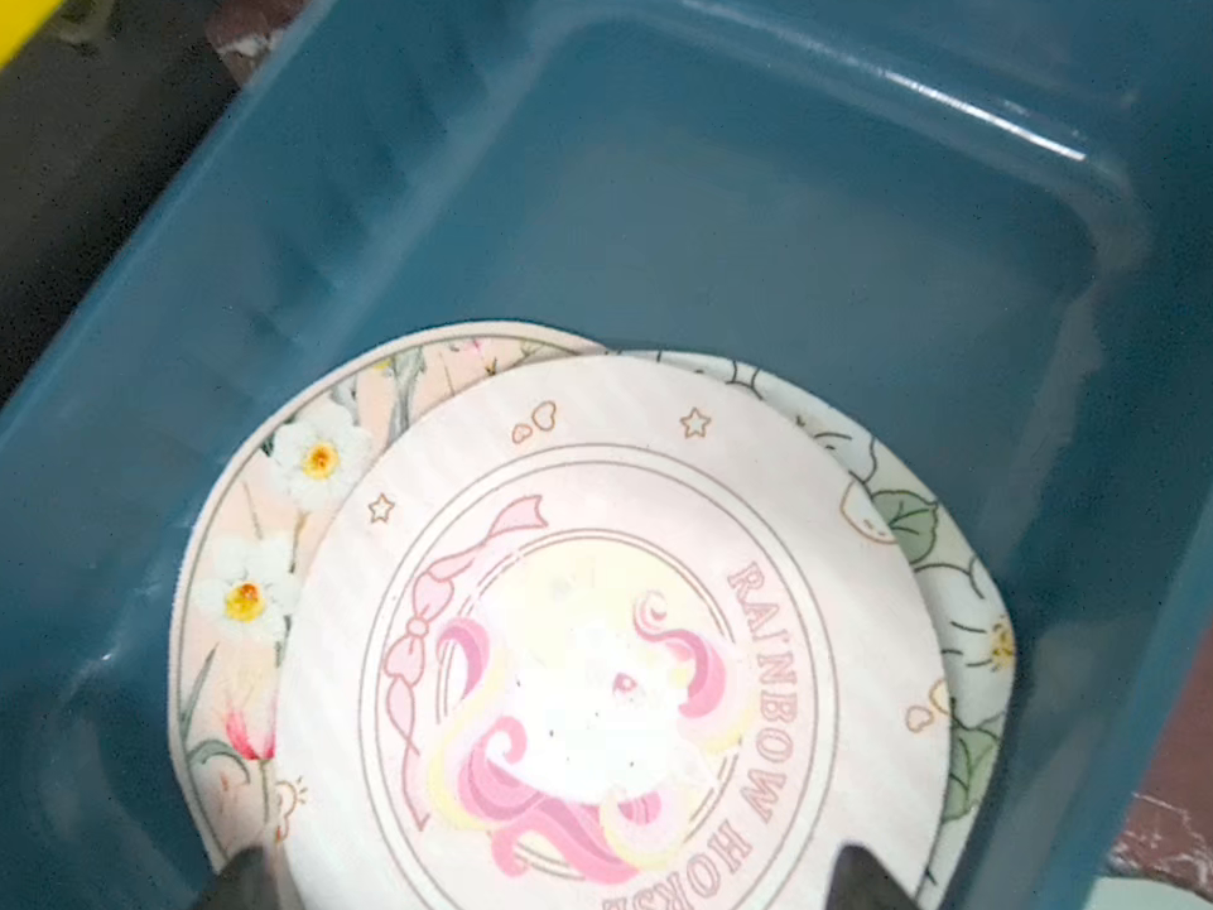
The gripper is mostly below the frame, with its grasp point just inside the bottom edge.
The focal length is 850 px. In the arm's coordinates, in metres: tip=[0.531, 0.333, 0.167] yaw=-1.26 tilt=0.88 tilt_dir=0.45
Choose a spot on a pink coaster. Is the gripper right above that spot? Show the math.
Pink coaster: pixel (611, 650)
Going straight down, the gripper lands at: (629, 842)
Gap right in the image ≈ -0.004 m
Gap up in the image ≈ 0.043 m
Image right, in the arm's axes = (cos(yaw), sin(yaw)) = (cos(-1.26), sin(-1.26)) = (0.306, -0.952)
Image up, in the arm's axes = (-sin(yaw), cos(yaw)) = (0.952, 0.306)
Move = gap right × image right + gap up × image up = -0.004 × (0.306, -0.952) + 0.043 × (0.952, 0.306) = (0.040, 0.017) m
Target = tip + move = (0.531, 0.333) + (0.040, 0.017) = (0.571, 0.350) m
Length of the move = √(0.040² + 0.017²) = 0.043 m
Lined up (within 0.02 m)? 0.043 ≥ 0.02, so no
